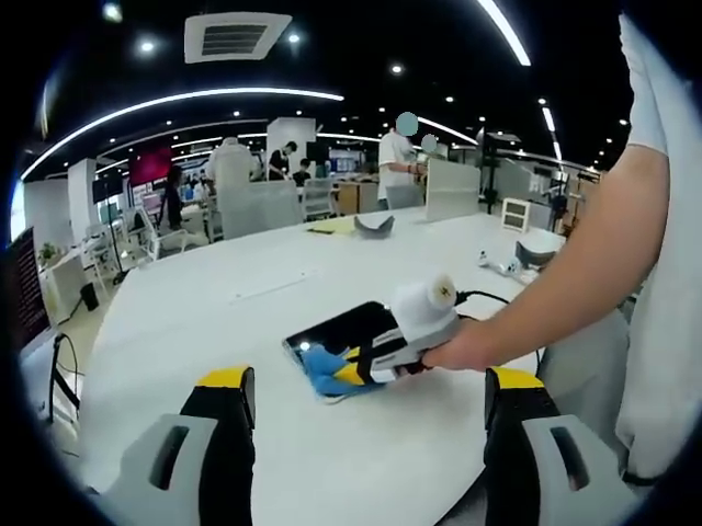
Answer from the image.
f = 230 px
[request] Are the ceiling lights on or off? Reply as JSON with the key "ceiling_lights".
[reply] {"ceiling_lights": "on"}
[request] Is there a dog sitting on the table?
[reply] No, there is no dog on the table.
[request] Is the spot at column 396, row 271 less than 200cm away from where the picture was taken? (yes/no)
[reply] yes
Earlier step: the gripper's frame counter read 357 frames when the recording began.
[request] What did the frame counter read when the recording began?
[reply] 357 frames
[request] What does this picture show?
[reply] In a busy open office, a person's hand holds a white and black gripper device that presses a blue cloth against a dark, flat rectangular object on a white table.
